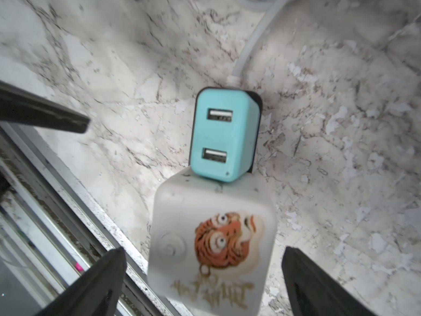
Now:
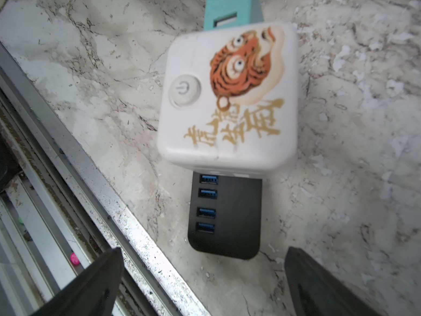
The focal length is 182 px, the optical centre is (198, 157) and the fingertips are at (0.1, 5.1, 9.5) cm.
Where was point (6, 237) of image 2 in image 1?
[12, 245]
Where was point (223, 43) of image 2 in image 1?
[208, 214]
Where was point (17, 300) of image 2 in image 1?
[36, 293]
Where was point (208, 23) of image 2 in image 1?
[197, 150]
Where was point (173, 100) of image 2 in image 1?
[162, 253]
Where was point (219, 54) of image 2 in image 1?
[204, 225]
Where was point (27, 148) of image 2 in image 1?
[11, 160]
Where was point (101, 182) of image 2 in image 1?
[94, 204]
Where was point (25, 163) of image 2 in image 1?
[13, 180]
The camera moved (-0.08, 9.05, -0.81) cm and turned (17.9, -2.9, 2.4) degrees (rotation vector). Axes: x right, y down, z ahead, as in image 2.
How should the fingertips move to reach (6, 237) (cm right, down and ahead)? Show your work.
Match in image 1: (12, 245)
Lens distortion: small
Without the rotation = (12, 245) rotated by (-17.9, 2.9, -2.4) degrees = (-6, 333)
Disparity in y = 333 - 237 = 96 px
Pixels from centre = 333 - 157 = 176 px
Depth = (focal length * move down - pixels from centre * move ahead) / disparity = (182 * 9.05 - 176 * (-0.81)) / 96 = (1647.1 - (-142.56)) / 96 = 1789.66 / 96 = 18.6 cm
Right of the camera ~ -19.8 cm
Down from the camera ~ 7.7 cm
Offset = (right, down, depth) - fingertips = (-19.8, 7.7, 18.6) - (0.1, 5.1, 9.5) = (-19.9, 2.6, 9.1) cm
Is that point where the fingertips would close? no
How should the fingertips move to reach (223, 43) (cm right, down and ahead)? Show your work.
Match in image 1: (208, 214)
Lens distortion: small
Without the rotation = (208, 214) rotated by (-17.9, 2.9, -2.4) degrees = (224, 285)
Disparity in y = 285 - 43 = 242 px
Pixels from centre = 285 - 157 = 128 px
Depth = (focal length * move down - pixels from centre * move ahead) / disparity = (182 * 9.05 - 128 * (-0.81)) / 242 = (1647.1 - (-103.68)) / 242 = 1750.78 / 242 = 7.2 cm
Right of the camera ~ 1.0 cm
Down from the camera ~ -4.2 cm
Offset = (right, down, depth) - fingertips = (1.0, -4.2, 7.2) - (0.1, 5.1, 9.5) = (0.9, -9.3, -2.3) cm
Is that point where the fingertips would close? no
